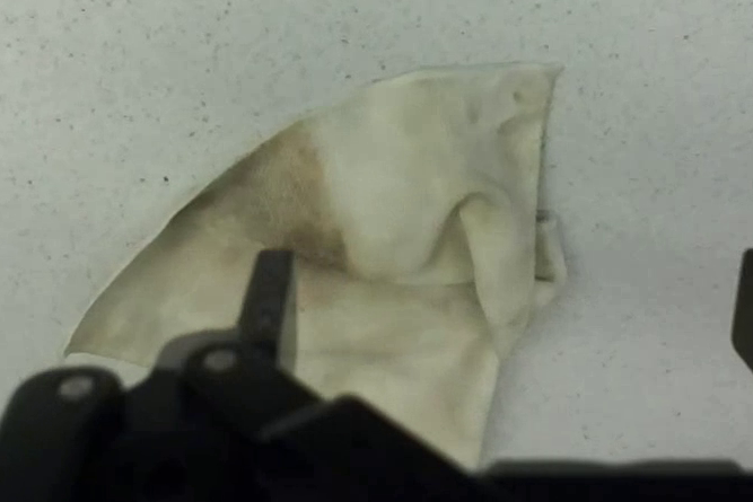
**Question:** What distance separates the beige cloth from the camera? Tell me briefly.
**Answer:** The beige cloth sits about 409 millimeters away.

